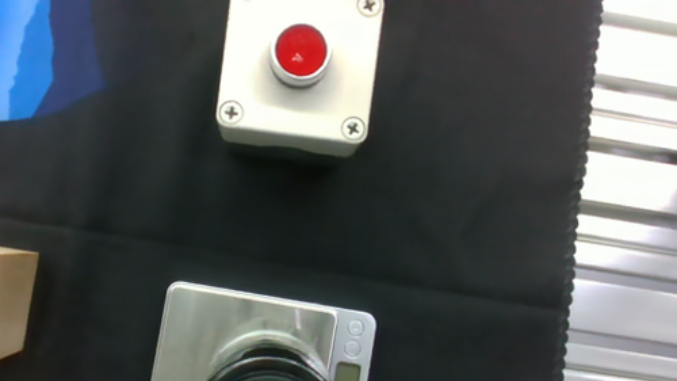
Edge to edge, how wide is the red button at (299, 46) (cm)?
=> About 2.3 cm across.
